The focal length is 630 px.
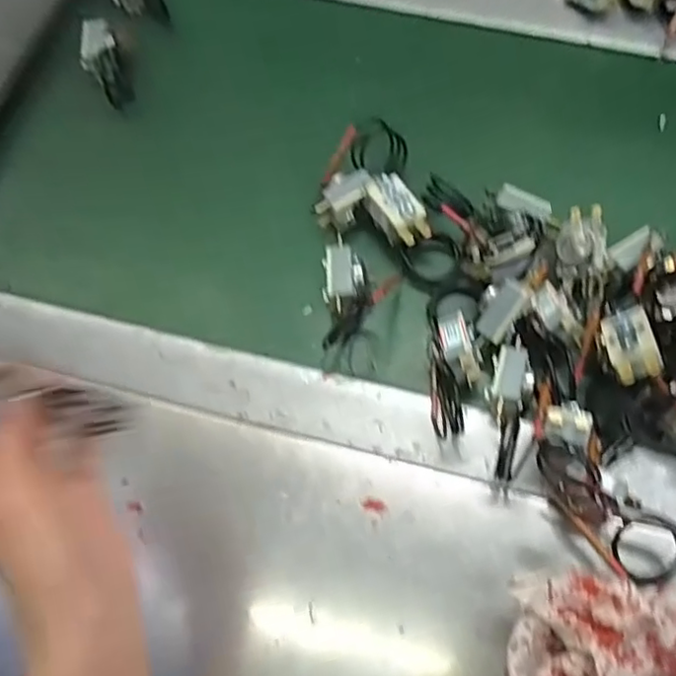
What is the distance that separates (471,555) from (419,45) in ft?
1.544

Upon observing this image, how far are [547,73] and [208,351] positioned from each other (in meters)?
0.392

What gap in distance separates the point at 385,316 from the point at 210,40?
325 millimetres

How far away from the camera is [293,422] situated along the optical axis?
1.386 ft

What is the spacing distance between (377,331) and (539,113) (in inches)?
11.47

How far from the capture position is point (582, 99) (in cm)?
57.4

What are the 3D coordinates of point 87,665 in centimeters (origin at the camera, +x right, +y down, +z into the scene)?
(-10.9, 14.6, 27.9)

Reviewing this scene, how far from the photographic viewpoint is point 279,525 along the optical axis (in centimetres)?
39.1

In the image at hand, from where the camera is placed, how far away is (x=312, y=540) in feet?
1.260

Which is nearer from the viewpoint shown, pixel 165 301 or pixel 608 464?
pixel 608 464

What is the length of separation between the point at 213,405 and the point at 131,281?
0.185 m

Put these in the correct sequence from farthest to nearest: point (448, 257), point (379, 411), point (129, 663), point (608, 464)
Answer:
point (448, 257) > point (379, 411) > point (608, 464) > point (129, 663)

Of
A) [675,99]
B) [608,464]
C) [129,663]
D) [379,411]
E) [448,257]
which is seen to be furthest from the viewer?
[675,99]

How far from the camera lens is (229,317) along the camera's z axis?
0.594 m

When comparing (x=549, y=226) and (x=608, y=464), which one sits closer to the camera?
(x=608, y=464)

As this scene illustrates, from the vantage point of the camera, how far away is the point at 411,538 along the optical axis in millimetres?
373

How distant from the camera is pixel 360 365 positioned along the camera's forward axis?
0.457 metres

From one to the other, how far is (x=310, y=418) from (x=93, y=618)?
0.179 m

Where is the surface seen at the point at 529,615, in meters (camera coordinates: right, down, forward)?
(0.103, 0.150, 0.310)

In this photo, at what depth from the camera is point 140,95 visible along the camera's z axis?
2.018 feet

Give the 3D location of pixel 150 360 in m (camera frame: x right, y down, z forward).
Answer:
(-0.124, 0.020, 0.456)

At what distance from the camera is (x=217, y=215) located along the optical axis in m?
0.635

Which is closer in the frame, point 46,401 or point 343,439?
point 46,401
